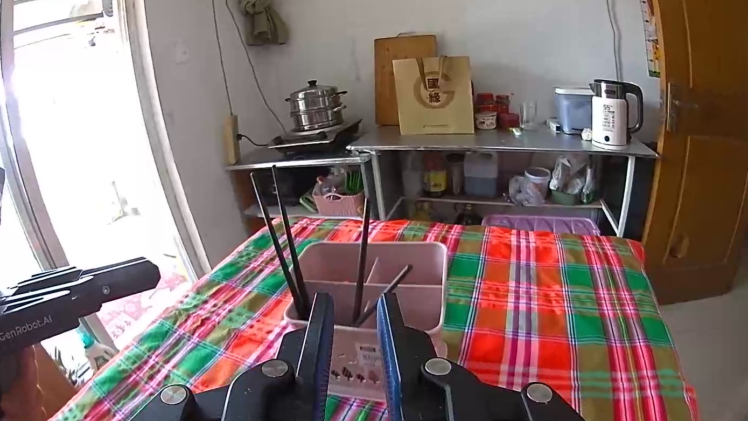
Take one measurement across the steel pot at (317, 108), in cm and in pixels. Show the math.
Physical span ≈ 25.2 cm
Edges: (289, 105), (344, 105)
Span in pixels = 344 - 289 = 55 px
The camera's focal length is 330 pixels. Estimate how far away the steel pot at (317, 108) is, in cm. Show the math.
Depth = focal length × physical span / span in pixels = 330 × 25.2 / 55 = 151.2 cm
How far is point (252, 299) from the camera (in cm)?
50.4
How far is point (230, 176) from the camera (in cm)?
154.5
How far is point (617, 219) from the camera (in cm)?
101.6
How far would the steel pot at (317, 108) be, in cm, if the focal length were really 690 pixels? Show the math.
Depth = focal length × physical span / span in pixels = 690 × 25.2 / 55 = 316.1 cm
